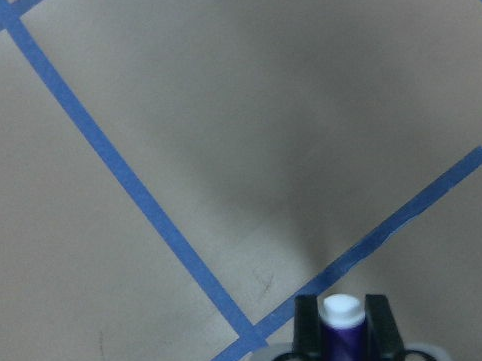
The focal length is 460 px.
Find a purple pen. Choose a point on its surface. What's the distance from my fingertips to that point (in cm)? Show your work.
Where the fingertips would meet: pixel (340, 324), depth: about 16.0 cm
Purple pen: pixel (340, 310), depth: about 14.3 cm
Forward = object depth - fingertip depth = 14.3 - 16.0 = -1.7 cm
Right of the fingertips: about -0.1 cm
Down from the fingertips: about -1.0 cm
Distance = sqrt(forward^2 + right^2 + down^2) = sqrt((-1.7)^2 + (-0.1)^2 + (-1.0)^2) = 2.0 cm
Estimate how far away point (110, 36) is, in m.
0.276
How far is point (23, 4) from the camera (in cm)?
27.6
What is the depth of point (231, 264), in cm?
27.1
